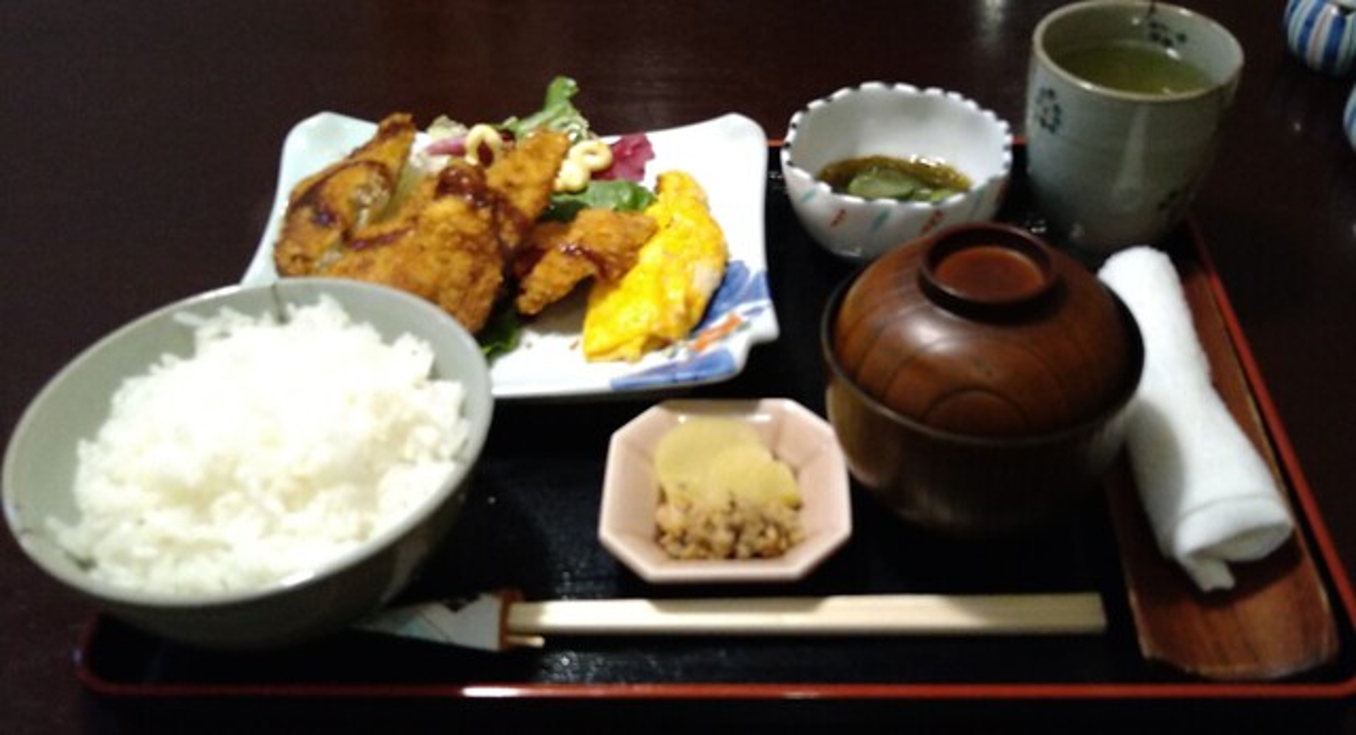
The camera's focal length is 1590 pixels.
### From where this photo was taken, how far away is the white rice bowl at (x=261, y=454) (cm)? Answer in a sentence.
The camera is 50.1 cm from the white rice bowl at (x=261, y=454).

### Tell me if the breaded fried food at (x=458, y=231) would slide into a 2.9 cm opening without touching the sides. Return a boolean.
False

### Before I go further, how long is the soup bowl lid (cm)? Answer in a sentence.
It's about 9.4 cm long.

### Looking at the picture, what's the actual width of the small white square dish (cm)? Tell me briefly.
8.2 cm, roughly.

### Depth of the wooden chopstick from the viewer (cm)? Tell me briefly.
Looks like 49.9 cm.

